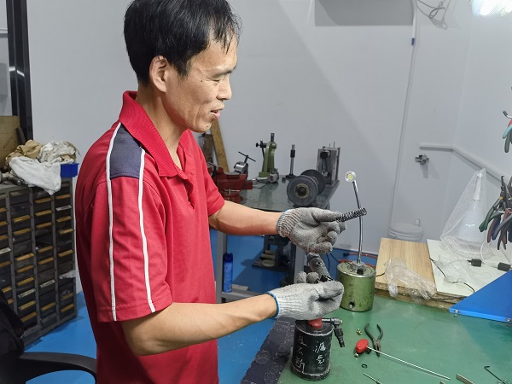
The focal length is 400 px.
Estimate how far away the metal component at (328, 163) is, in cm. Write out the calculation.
Opposite edges: (329, 146), (326, 184)
Actual size across the view ≈ 32.1 cm
Size in the image = √((329 - 326)² + (184 - 146)²) = 38 px
Distance = focal length · actual size / size in the image = 400 · 32.1 / 38 = 337.9 cm
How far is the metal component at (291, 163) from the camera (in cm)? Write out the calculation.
Opposite edges: (295, 144), (289, 178)
Actual size across the view ≈ 29.9 cm
Size in the image = √((295 - 289)² + (178 - 144)²) = 35 px
Distance = focal length · actual size / size in the image = 400 · 29.9 / 35 = 341.7 cm
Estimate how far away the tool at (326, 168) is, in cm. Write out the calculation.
Opposite edges: (329, 146), (326, 184)
Actual size across the view ≈ 32.1 cm
Size in the image = √((329 - 326)² + (184 - 146)²) = 38 px
Distance = focal length · actual size / size in the image = 400 · 32.1 / 38 = 337.9 cm
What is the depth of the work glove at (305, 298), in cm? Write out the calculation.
Opposite edges: (267, 292), (341, 300)
Actual size across the view ≈ 16.8 cm
Size in the image = √((341 - 267)² + (300 - 292)²) = 74 px
Distance = focal length · actual size / size in the image = 400 · 16.8 / 74 = 90.8 cm
